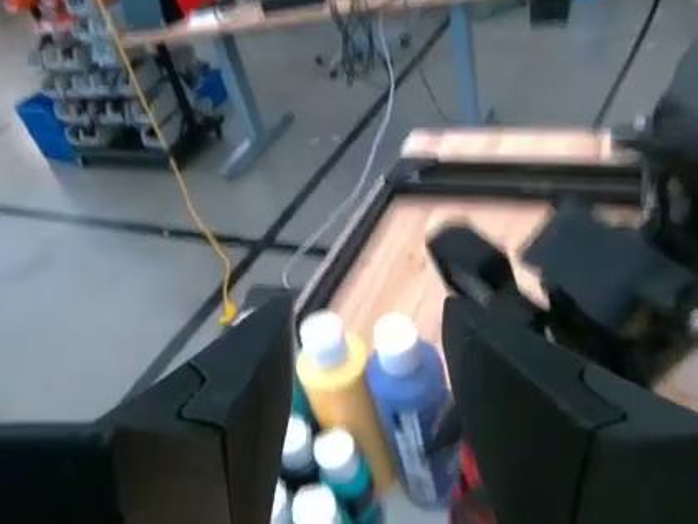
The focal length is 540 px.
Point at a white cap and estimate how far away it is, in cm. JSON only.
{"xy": [394, 328], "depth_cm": 32.7}
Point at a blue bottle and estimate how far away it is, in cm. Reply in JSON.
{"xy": [406, 366], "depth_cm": 32.4}
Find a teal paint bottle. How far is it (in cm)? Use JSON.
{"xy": [343, 466], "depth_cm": 33.4}
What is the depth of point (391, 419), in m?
0.34
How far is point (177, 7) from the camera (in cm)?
239.3
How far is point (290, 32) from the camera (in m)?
4.60
